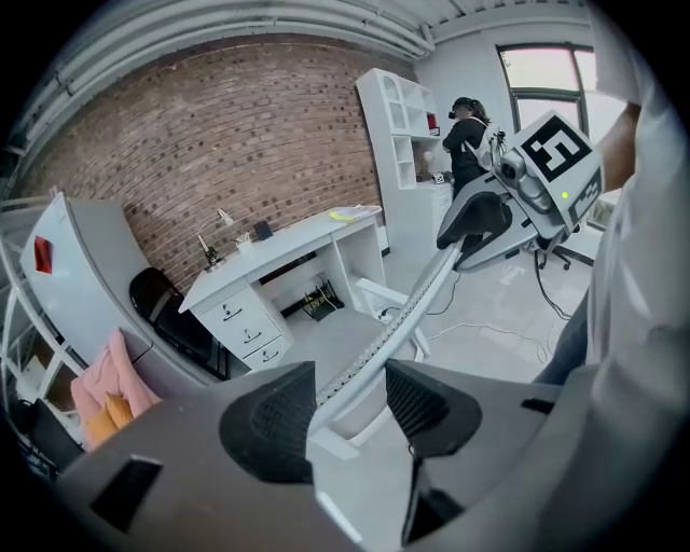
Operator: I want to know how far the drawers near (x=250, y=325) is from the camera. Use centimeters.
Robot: About 80.2 cm.
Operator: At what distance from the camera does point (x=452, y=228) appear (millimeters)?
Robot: About 174 mm.
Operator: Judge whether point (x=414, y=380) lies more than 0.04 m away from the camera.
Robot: Yes.
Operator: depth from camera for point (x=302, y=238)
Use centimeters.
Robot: About 84.2 cm.
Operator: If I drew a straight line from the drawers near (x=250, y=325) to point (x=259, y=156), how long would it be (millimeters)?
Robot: About 1159 mm.
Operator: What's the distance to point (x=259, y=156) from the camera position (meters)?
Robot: About 0.937 m.
